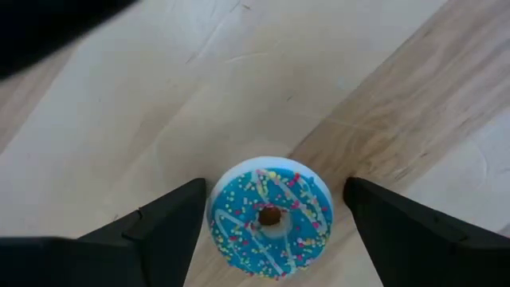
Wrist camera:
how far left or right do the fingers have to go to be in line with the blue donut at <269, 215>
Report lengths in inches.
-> 0.2 in left.
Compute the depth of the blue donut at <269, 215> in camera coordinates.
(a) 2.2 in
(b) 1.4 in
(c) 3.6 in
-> (c)
